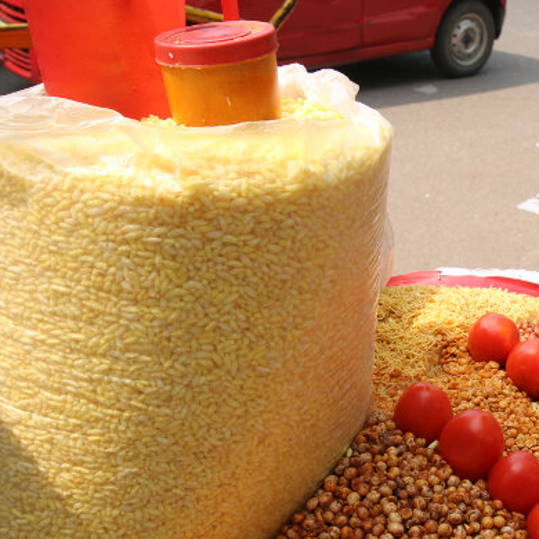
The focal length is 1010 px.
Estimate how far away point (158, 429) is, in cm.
80.5
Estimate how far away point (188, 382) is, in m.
0.80
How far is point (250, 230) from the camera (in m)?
0.77
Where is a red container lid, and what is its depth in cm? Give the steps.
Location: (214, 43)
Edges: (154, 51), (275, 36)
Span in pixels = sqrt((275 - 154)**2 + (51 - 36)**2) = 122 px
Actual span ~ 9.5 cm
Distance = focal length * actual span / span in pixels = 1010 * 9.5 / 122 = 78.6 cm
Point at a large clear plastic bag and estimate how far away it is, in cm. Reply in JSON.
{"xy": [145, 340], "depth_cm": 77.8}
